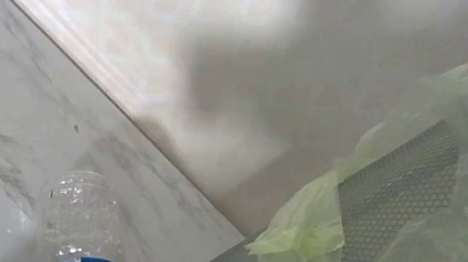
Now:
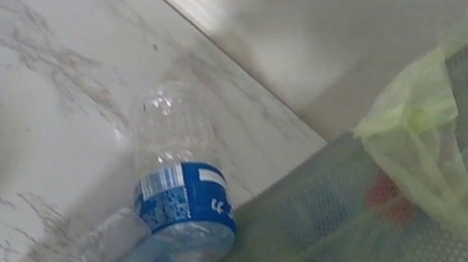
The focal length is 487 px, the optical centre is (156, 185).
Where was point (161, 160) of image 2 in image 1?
[62, 252]
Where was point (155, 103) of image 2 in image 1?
[63, 191]
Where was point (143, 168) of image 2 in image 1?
[42, 259]
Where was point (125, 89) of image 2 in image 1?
[38, 169]
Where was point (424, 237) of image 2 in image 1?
out of view
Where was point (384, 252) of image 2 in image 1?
out of view
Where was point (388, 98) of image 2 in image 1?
[285, 216]
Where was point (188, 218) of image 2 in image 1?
out of view
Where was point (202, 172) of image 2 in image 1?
out of view
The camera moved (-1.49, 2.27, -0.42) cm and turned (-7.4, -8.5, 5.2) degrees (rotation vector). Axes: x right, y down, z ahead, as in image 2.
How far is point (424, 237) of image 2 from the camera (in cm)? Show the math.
In image 1: out of view, so can't triangulate
Estimated depth ≈ 22.4 cm
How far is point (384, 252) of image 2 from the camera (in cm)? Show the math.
In image 1: out of view, so can't triangulate
Estimated depth ≈ 24.2 cm
